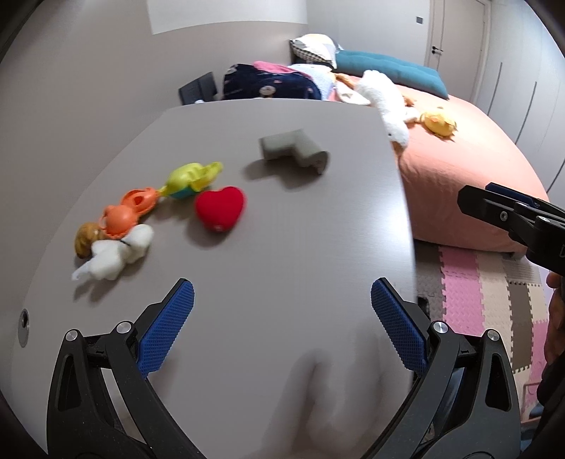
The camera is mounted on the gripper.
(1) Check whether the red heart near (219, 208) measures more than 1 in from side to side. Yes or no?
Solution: yes
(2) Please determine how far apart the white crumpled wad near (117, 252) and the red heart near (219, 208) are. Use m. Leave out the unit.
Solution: 0.111
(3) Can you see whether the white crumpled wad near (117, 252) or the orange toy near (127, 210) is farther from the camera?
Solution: orange toy
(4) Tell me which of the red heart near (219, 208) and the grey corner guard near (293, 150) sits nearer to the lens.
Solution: red heart
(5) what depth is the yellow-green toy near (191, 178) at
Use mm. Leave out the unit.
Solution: 207
